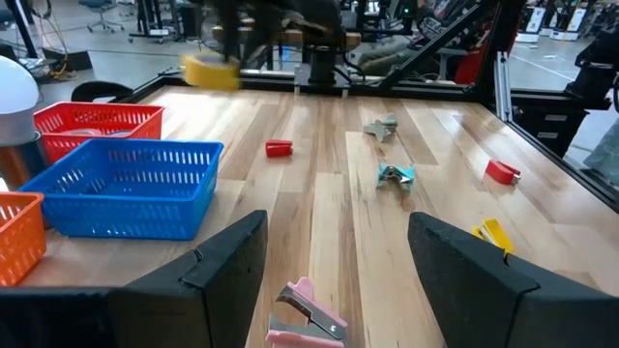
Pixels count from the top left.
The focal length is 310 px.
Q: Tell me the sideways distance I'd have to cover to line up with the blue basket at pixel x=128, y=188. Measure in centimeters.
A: left by 22.9 cm
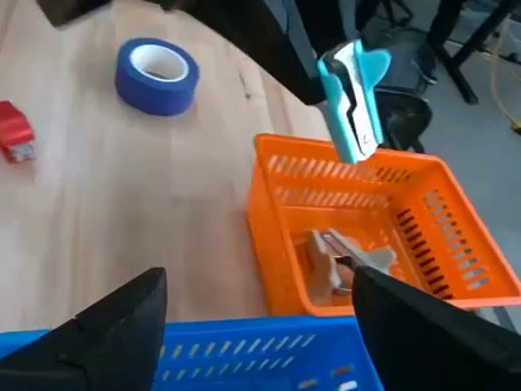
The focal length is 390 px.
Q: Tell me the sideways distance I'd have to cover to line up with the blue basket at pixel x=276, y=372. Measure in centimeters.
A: right by 1.4 cm
